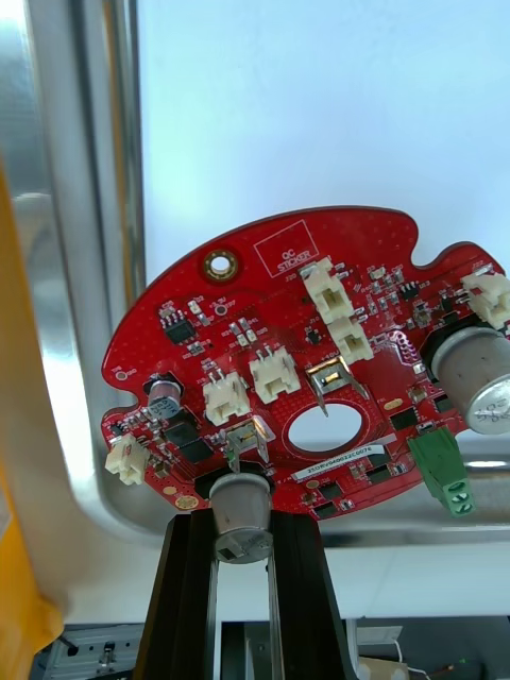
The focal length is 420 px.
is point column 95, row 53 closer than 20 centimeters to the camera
yes

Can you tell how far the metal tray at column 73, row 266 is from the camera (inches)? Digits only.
4.7

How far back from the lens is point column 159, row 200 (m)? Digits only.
0.128

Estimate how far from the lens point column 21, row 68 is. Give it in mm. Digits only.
92

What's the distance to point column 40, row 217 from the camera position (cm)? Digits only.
10.9

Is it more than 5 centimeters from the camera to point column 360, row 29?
yes

